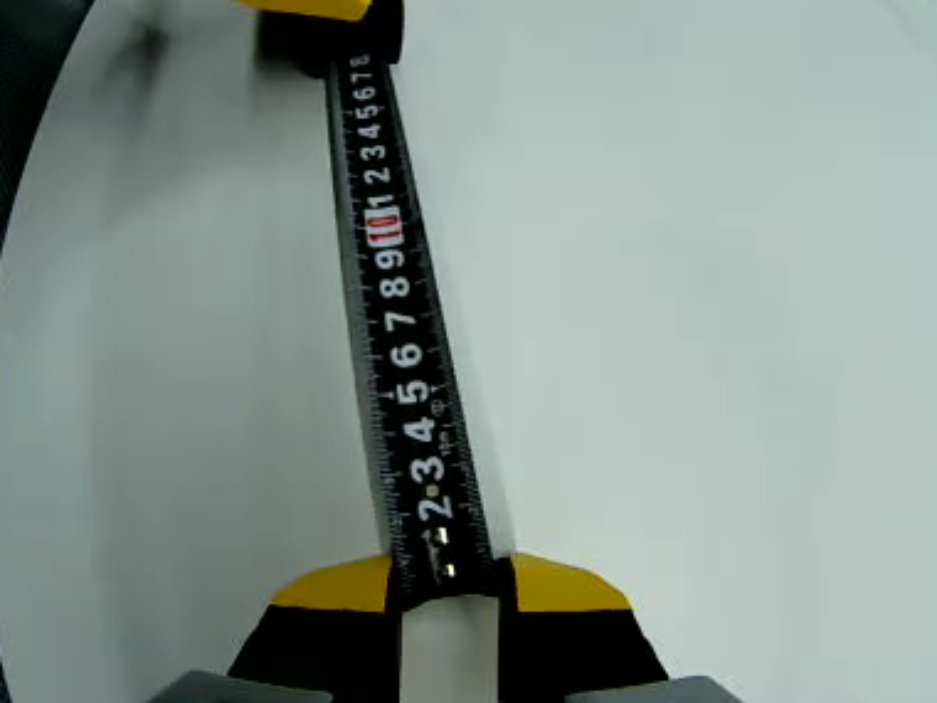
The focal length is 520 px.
> How about the black tape measure, does it exceed 1 cm across?
yes
